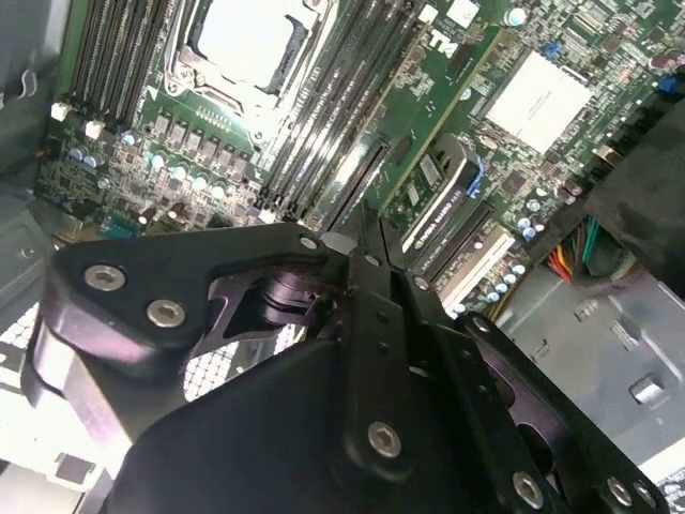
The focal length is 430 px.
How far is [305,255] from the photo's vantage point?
0.117 m

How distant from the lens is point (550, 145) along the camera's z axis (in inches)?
9.68

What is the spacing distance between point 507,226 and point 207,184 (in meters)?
0.203

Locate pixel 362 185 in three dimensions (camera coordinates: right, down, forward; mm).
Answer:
(14, -44, 273)

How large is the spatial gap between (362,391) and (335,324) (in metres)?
0.029

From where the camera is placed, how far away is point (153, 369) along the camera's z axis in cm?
7.0

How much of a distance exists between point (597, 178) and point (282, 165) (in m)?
0.197

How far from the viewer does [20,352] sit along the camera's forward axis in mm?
205

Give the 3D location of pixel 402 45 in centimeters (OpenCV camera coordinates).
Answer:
(3.4, -11.4, 23.0)

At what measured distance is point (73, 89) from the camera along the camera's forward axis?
0.247 metres

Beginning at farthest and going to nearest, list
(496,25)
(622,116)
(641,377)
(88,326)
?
(622,116) → (496,25) → (641,377) → (88,326)

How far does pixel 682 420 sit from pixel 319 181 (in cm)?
21.9

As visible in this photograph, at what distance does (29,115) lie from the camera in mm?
244

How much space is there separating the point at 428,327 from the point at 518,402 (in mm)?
30

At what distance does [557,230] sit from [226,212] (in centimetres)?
21.5

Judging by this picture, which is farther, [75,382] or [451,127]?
[451,127]

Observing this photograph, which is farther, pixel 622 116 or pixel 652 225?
pixel 622 116

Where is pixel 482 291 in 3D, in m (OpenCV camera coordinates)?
(0.104, 0.028, 0.311)

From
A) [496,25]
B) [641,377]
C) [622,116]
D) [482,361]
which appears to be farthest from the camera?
[622,116]

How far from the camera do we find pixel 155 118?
0.847ft

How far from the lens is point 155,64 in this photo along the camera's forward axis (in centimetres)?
24.2

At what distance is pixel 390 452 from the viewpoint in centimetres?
6.4

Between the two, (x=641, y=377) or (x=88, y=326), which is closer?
(x=88, y=326)
